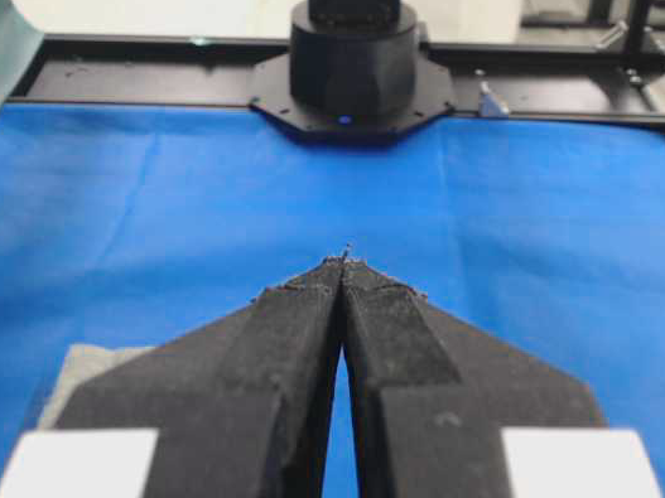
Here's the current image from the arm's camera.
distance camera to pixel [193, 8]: 265.1 centimeters
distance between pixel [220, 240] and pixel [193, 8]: 221.3 centimeters
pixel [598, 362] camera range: 11.4 centimeters
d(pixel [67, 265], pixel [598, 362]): 53.2 centimeters
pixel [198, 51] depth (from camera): 90.4 centimeters
